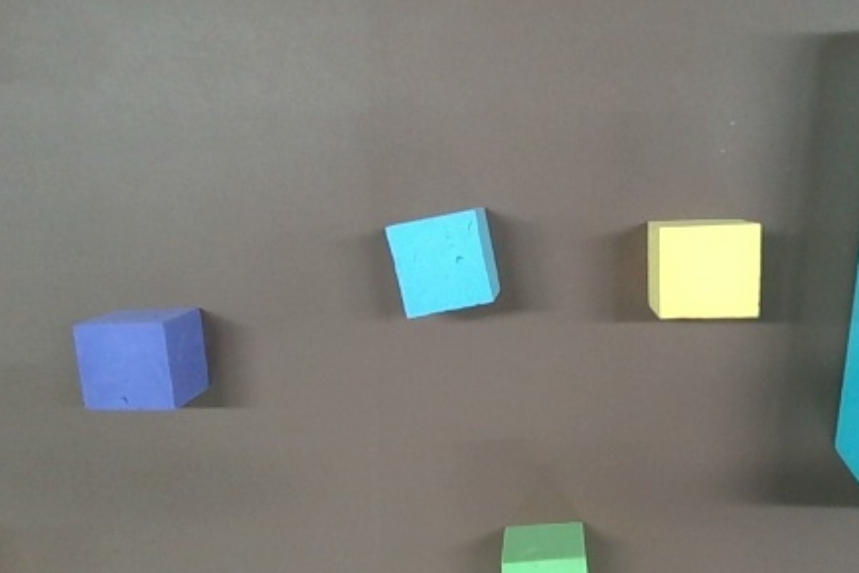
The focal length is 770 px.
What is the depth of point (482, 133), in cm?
52.5
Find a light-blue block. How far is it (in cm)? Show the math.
Pixel: (443, 255)
Edges: (397, 272), (492, 253)
Apparent size = sqrt((492 - 397)^2 + (272 - 253)^2) = 97 px
True size ≈ 6.2 cm
Distance from the camera = focal length * true size / apparent size = 770 * 6.2 / 97 = 49.2 cm
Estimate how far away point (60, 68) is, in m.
0.521
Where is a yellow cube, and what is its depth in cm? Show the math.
Pixel: (703, 261)
Edges: (704, 220), (704, 317)
Apparent size = 317 - 220 = 97 px
True size ≈ 6.1 cm
Distance from the camera = focal length * true size / apparent size = 770 * 6.1 / 97 = 48.4 cm
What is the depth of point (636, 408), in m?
0.568
